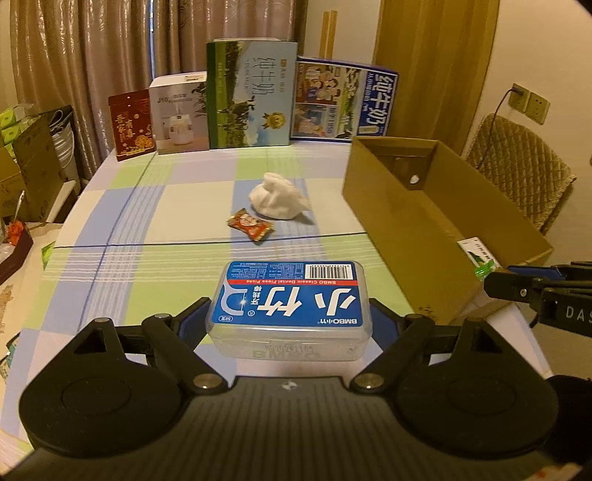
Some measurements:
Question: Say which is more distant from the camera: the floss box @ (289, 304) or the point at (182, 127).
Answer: point at (182, 127)

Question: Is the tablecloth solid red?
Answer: No

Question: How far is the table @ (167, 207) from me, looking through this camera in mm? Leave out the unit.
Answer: 452

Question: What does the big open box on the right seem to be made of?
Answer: Brown cardboard

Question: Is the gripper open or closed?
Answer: The gripper is partly open, with its fingers on either side of a clear and blue box.

